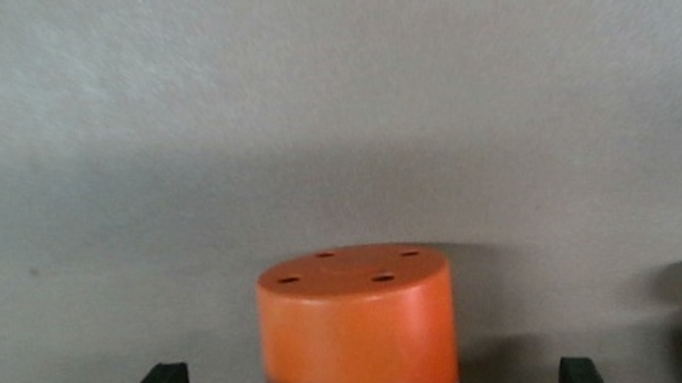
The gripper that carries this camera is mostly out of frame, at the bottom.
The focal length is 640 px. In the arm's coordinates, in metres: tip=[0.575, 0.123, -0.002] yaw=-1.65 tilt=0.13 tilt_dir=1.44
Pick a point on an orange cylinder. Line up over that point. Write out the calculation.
Orange cylinder: at (359, 359)
Spot straight below the gripper: (377, 376)
Error right in the picture: about 0.003 m
Error up in the picture: about 0.020 m
Picture right, in the arm's axes = (cos(yaw), sin(yaw)) = (cos(-1.65), sin(-1.65)) = (-0.079, -0.997)
Picture up, in the arm's axes = (-sin(yaw), cos(yaw)) = (0.997, -0.079)
Move = error right * picture right + error up * picture up = 0.003 * (-0.079, -0.997) + 0.020 * (0.997, -0.079) = (0.020, -0.005) m
Goal = tip + move = (0.575, 0.123) + (0.020, -0.005) = (0.595, 0.118) m
Length of the move = sqrt(0.020^2 + (-0.005)^2) = 0.021 m
Already lined up (within 0.02 m)? 0.021 >= 0.02, so no
